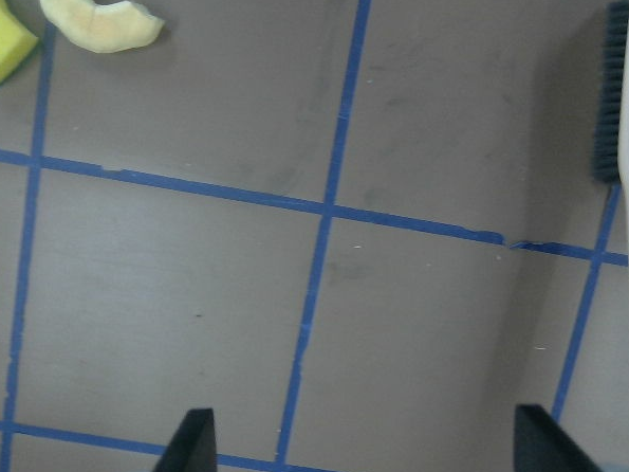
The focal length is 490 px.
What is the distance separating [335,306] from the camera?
42.6 centimetres

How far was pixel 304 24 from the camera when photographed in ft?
1.289

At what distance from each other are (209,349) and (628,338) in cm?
37.2

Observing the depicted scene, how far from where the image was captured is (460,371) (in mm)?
433

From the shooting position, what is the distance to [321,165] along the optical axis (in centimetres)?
40.9

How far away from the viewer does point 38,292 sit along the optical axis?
427mm

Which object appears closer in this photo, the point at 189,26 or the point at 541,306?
the point at 189,26

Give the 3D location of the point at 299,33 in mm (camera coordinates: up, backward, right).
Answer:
(163, -394, -12)

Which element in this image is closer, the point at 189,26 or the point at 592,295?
the point at 189,26

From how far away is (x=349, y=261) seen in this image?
42.0cm

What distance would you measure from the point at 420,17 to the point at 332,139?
0.119 meters

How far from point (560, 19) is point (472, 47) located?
0.246ft

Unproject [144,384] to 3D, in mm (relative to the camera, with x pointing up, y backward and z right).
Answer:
(-132, -438, -151)

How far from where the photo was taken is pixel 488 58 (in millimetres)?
394

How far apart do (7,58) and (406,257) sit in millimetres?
354

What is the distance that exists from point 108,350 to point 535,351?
0.378 meters

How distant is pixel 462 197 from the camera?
411 mm

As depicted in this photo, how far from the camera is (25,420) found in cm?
44.5

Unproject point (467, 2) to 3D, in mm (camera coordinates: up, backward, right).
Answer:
(187, -389, 123)

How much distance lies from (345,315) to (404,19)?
0.823 ft
